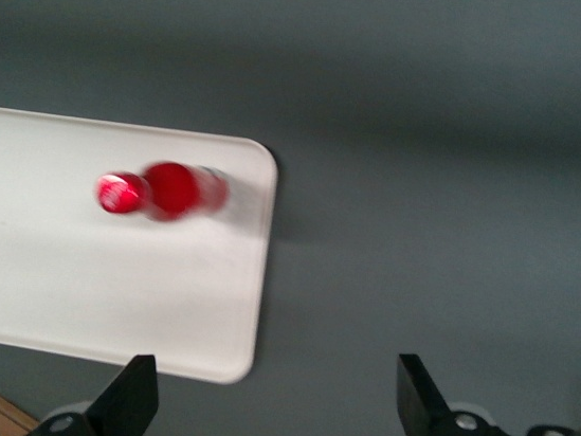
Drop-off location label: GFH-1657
Depth of the spot at (319, 373) from the viewer?
=> 44.8 cm
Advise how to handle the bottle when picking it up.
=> Grip it gently and keep it upright.
Is it the case that the spot at (441, 177) lies farther from the camera than the spot at (548, 433)?
=> Yes
Work out how far the pale cream tray located at (83, 275) is from the camera's viewpoint.
=> 46.3 cm
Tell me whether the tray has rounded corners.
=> Yes, the tray's visible corners are rounded.
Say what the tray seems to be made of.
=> The tray seems to be made of smooth, hard plastic.
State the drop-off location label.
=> GFH-1657
At what distance from the camera does the spot at (446, 137) appear?
=> 42.6 cm
